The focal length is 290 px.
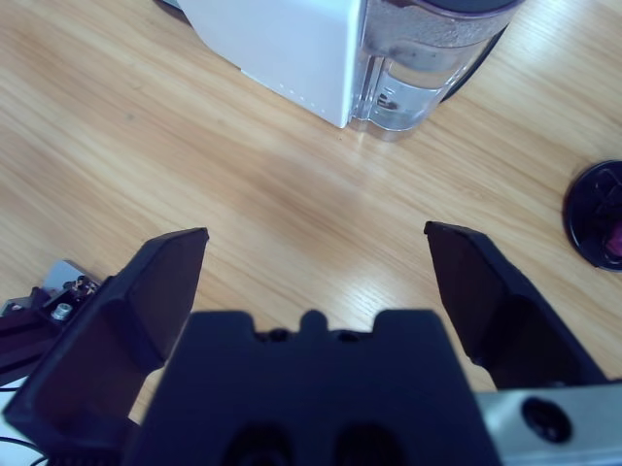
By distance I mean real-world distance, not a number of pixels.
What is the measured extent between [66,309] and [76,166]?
6.09 inches

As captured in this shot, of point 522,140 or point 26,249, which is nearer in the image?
point 522,140

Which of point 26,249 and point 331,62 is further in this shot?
point 26,249

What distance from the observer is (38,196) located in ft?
1.027

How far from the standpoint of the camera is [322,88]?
24.0cm

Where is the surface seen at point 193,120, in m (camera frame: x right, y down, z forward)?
(-0.132, -0.133, 0.306)

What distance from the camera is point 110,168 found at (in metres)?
0.309

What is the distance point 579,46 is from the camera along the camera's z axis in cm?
28.6

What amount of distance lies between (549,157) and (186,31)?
1.320 feet

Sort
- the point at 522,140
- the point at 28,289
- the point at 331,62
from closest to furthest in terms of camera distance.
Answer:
1. the point at 331,62
2. the point at 522,140
3. the point at 28,289

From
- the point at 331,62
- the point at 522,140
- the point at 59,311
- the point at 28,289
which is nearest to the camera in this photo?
the point at 331,62

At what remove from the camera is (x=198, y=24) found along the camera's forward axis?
0.263 metres

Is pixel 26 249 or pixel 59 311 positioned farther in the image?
pixel 26 249

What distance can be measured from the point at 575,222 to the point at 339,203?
0.760ft

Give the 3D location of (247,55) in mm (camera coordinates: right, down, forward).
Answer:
(-65, -175, 264)

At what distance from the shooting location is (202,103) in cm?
30.6

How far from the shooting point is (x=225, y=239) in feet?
0.991

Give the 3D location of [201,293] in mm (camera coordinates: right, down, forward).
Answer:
(-122, 50, 302)

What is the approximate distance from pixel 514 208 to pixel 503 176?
3.4cm

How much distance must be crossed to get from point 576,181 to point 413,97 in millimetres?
204

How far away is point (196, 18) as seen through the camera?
0.255m

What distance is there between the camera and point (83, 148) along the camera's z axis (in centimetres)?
31.1

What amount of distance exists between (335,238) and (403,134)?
0.396ft
